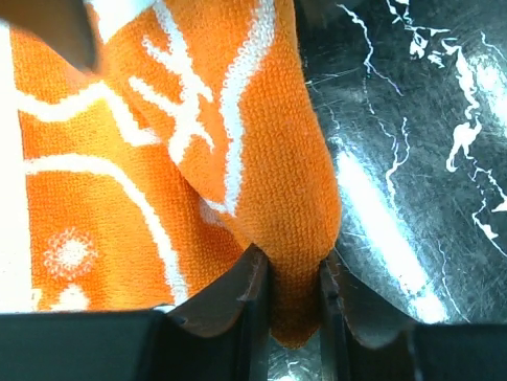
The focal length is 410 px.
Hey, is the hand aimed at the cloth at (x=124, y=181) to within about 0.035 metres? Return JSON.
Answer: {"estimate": false}
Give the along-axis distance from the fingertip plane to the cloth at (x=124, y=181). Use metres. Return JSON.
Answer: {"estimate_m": 0.019}
